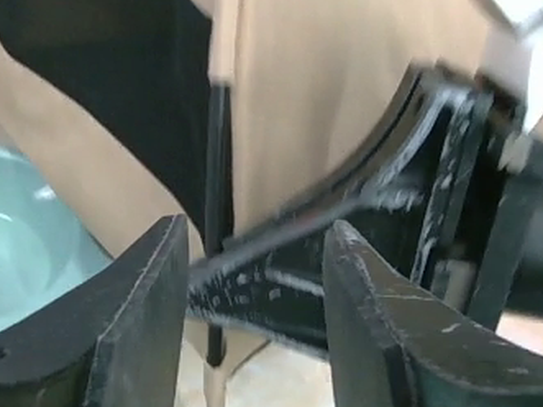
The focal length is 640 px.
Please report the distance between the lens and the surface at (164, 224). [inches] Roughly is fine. 5 in
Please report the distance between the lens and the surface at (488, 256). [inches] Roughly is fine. 7 in
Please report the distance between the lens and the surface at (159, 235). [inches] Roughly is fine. 5 in
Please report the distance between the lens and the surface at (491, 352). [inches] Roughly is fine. 3 in
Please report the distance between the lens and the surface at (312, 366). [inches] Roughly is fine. 18 in
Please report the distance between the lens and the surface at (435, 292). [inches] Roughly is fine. 8 in
